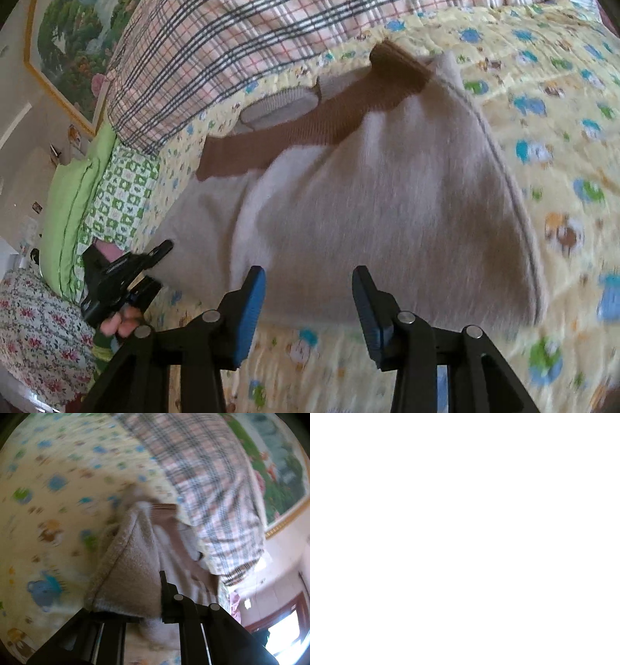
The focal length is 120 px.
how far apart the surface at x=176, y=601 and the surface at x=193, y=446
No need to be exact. Around 17 inches, point to point.
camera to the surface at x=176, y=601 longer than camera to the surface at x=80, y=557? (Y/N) N
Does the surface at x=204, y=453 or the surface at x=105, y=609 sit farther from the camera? The farther one is the surface at x=204, y=453.
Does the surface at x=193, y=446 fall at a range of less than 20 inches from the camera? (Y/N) Y
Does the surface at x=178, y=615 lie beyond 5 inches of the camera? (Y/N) N
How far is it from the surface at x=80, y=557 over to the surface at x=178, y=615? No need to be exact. Somewhere around 5 inches.
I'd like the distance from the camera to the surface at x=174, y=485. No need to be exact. It's about 16 inches away.
